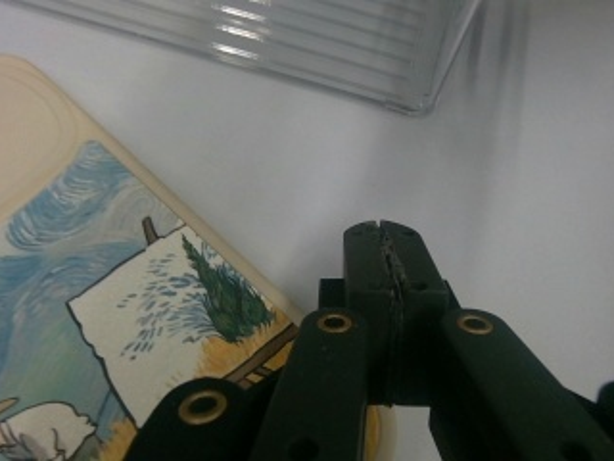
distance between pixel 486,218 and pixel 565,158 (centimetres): 5
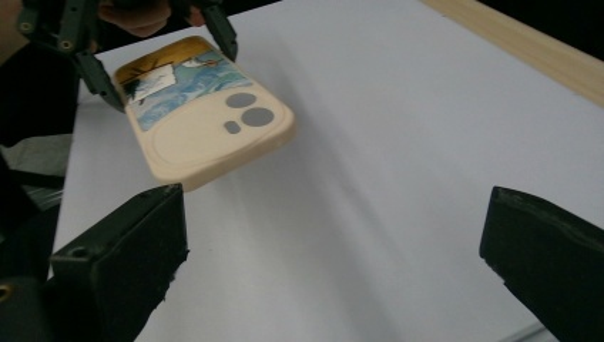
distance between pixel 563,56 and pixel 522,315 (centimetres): 32
